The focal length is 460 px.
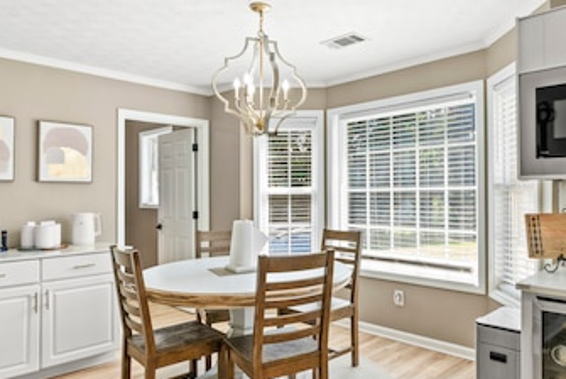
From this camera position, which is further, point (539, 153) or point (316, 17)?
point (316, 17)

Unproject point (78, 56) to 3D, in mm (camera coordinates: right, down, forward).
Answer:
(-1639, -1088, 4038)

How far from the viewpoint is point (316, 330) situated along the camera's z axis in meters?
2.32

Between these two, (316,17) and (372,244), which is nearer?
(316,17)

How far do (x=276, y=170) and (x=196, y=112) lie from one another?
110cm

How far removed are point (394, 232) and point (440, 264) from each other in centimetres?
54

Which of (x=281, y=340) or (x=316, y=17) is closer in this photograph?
(x=281, y=340)

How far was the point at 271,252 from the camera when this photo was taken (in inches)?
182

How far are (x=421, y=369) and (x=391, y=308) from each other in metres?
0.80

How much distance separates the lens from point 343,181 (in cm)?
450

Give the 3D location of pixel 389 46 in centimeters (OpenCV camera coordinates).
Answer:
(86, -113, 356)

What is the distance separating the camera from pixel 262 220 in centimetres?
476

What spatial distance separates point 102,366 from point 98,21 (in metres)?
2.53

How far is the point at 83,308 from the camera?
11.9 ft

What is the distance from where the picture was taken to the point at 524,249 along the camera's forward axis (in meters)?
2.90

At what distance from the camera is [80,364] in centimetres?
368

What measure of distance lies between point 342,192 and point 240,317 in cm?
207

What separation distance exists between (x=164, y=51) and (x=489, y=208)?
2.84 metres

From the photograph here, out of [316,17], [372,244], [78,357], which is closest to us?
[316,17]

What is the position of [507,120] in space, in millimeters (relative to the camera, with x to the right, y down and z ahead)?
(1625, -491, 3105)

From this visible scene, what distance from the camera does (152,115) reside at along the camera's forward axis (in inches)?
187

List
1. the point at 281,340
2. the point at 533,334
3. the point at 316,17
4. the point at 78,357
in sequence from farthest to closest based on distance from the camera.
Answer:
the point at 78,357 > the point at 316,17 > the point at 281,340 > the point at 533,334

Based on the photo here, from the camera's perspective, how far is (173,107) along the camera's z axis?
491cm
